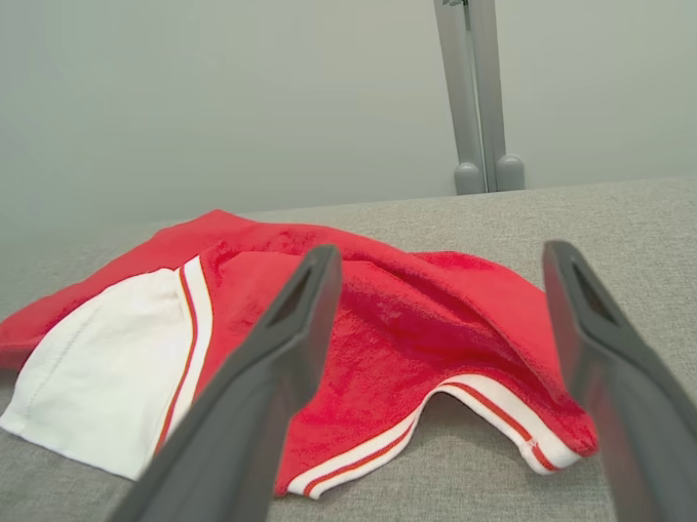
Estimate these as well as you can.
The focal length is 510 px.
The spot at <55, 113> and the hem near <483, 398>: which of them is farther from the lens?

I'd go with the spot at <55, 113>.

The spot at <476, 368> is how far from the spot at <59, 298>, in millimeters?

Looks like 309 millimeters.

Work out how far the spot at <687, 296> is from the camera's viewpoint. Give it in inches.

The depth is 10.7 inches.

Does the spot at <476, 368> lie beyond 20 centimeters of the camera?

Yes.

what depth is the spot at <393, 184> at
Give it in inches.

The depth is 24.8 inches.

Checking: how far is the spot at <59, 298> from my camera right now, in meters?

The spot at <59, 298> sits about 0.393 meters away.

